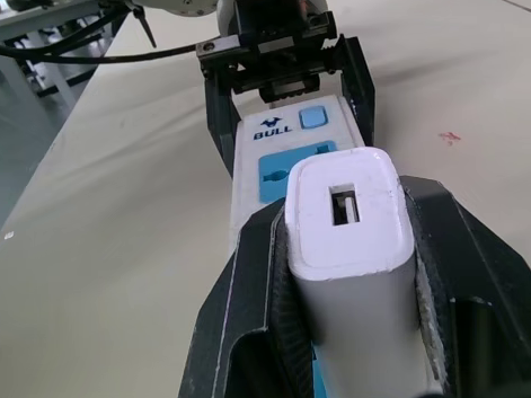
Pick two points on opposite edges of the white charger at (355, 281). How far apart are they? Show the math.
Physical size ≈ 1.9 cm
Endpoints: (301, 291), (415, 272)
Apparent size = sqrt((415 - 301)^2 + (291 - 272)^2) = 116 px
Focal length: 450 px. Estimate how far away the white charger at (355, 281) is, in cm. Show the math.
Depth = focal length * physical size / apparent size = 450 * 1.9 / 116 = 7.4 cm
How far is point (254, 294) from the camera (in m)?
0.07
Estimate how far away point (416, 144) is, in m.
0.22
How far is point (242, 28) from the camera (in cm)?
21.8
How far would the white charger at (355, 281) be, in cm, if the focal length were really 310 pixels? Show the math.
Depth = focal length * physical size / apparent size = 310 * 1.9 / 116 = 5.1 cm
